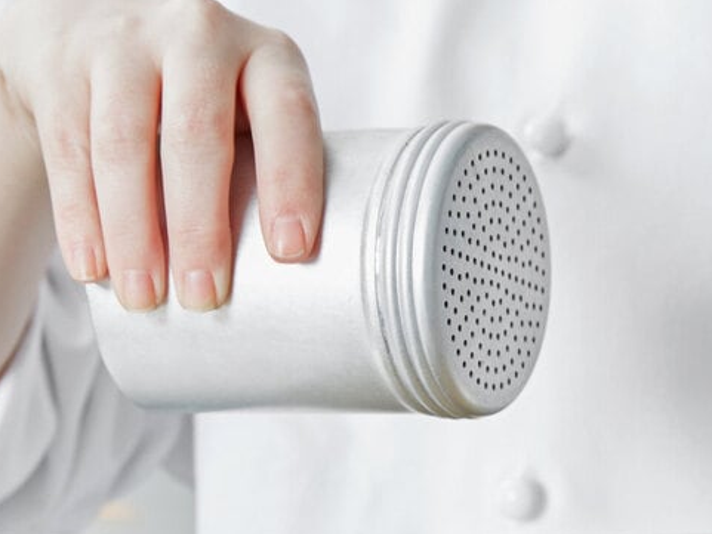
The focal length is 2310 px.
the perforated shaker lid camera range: 54.5 cm
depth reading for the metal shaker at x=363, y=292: 52.9 cm
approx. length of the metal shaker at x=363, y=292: 10.6 cm
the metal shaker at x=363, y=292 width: 6.6 cm
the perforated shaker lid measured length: 6.8 cm
